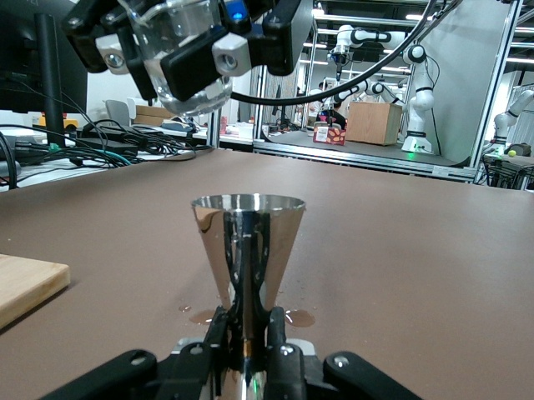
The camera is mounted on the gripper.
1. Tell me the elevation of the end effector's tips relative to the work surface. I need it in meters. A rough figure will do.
0.06 m
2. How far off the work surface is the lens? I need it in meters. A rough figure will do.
0.16 m
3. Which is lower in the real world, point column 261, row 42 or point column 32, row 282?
point column 32, row 282
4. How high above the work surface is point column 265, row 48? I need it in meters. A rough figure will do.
0.20 m
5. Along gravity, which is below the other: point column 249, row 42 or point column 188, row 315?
point column 188, row 315
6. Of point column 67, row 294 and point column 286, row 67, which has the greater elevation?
point column 286, row 67
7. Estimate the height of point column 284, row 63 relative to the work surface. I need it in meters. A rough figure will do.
0.19 m
